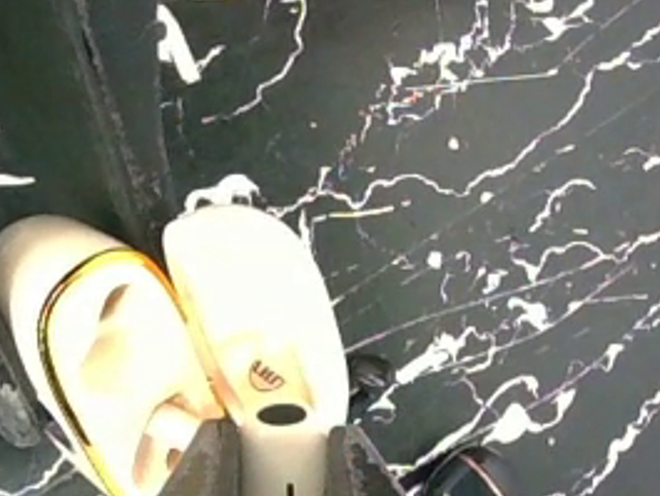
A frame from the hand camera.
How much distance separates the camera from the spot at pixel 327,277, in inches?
15.1 in
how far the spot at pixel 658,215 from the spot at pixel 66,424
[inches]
14.6 in
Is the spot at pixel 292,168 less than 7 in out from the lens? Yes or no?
No
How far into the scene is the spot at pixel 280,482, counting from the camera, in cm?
14.1 cm
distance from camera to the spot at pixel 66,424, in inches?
5.5 in
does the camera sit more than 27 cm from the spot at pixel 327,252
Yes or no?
Yes
